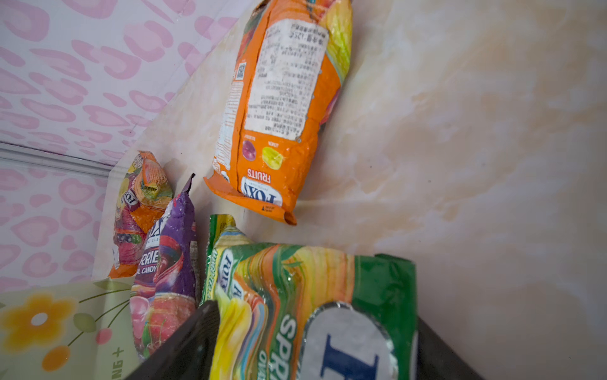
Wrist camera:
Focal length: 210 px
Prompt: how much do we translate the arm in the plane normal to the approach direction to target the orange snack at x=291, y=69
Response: Left: 0.6 cm, up: 9.2 cm.

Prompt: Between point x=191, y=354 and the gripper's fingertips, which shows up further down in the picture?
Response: Point x=191, y=354.

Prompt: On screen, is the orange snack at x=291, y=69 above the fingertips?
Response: Yes.

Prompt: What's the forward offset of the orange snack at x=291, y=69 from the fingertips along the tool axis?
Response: 7.1 cm.

